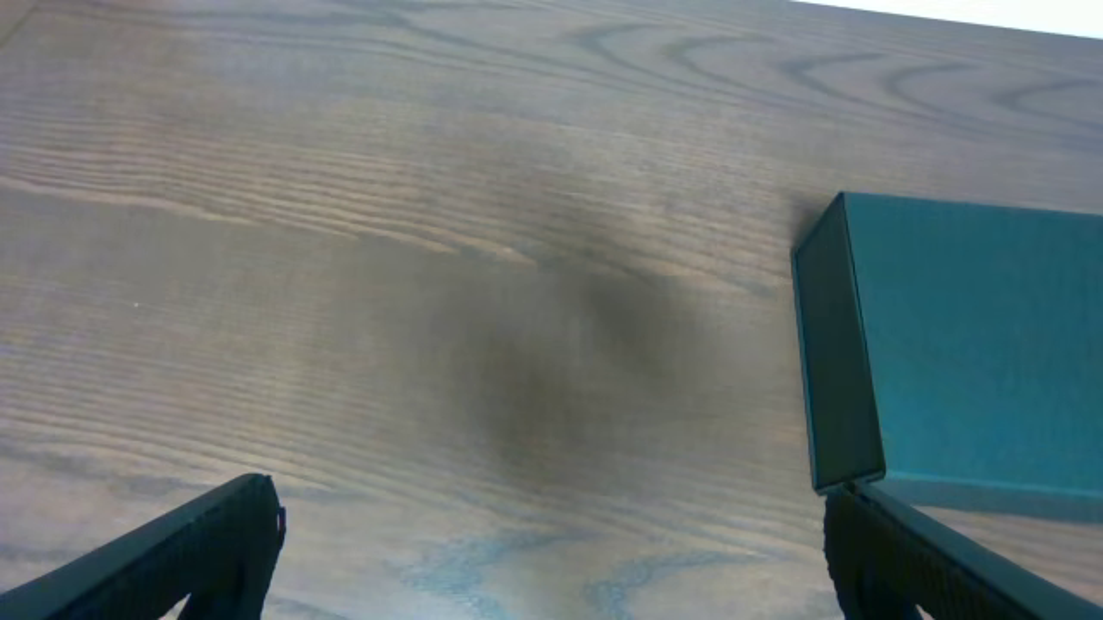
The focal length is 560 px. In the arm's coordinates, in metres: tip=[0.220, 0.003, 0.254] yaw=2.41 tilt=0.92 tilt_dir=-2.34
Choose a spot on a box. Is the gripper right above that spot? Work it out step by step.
Box: at (952, 290)
Going straight down, the gripper lands at: (533, 564)
Error right in the picture ≈ 0.242 m
Error up in the picture ≈ 0.145 m
Picture right, in the arm's axes = (cos(yaw), sin(yaw)) = (cos(2.41), sin(2.41)) = (-0.744, 0.668)
Picture up, in the arm's axes = (-sin(yaw), cos(yaw)) = (-0.668, -0.744)
Move = error right · picture right + error up · picture up = 0.242 · (-0.744, 0.668) + 0.145 · (-0.668, -0.744) = (-0.277, 0.054) m
Target = tip + move = (0.220, 0.003) + (-0.277, 0.054) = (-0.057, 0.057) m
Distance to move = √((-0.277)² + 0.054²) = 0.282 m
Lined up (within 0.02 m)? 0.282 ≥ 0.02, so no
